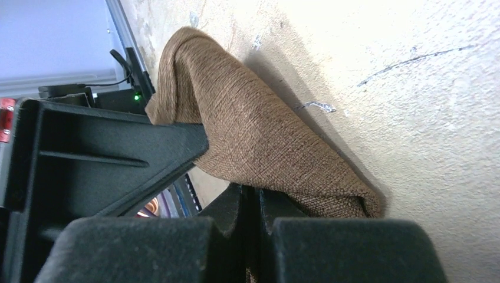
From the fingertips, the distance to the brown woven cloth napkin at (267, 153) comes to 5.3 centimeters.
